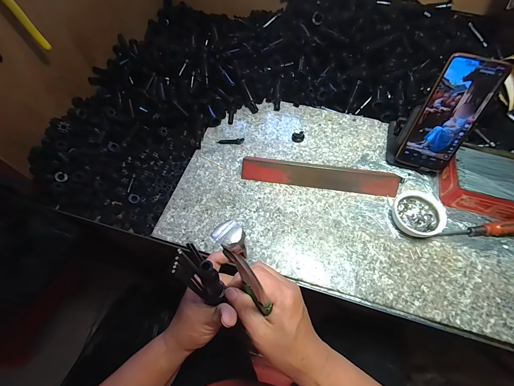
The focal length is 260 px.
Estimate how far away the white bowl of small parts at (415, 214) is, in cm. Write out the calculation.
Opposite edges: (391, 214), (447, 214)
True span ≈ 8.6 cm
Span in pixels = 447 − 391 = 56 px
Depth = focal length × true span / span in pixels = 260 × 8.6 / 56 = 39.9 cm
